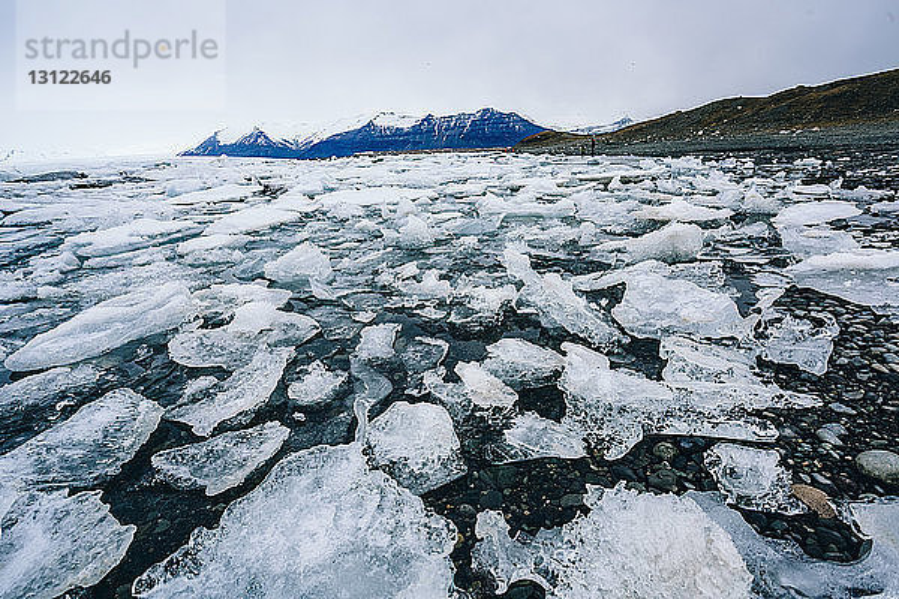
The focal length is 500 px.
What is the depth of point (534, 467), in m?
1.516
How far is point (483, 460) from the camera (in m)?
1.546
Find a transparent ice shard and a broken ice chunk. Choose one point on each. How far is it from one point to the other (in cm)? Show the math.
Transparent ice shard: at (219, 458), depth ~ 156.2 cm
Broken ice chunk: at (241, 337), depth ~ 227.1 cm
Gap in the image plane ~ 39.5 cm
Depth gap = 227.1 - 156.2 = 70.9 cm
Distance = sqrt(gap in the image plane**2 + depth gap**2) = sqrt(39.5**2 + 70.9**2) = 81.2 cm
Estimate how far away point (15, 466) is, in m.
1.524
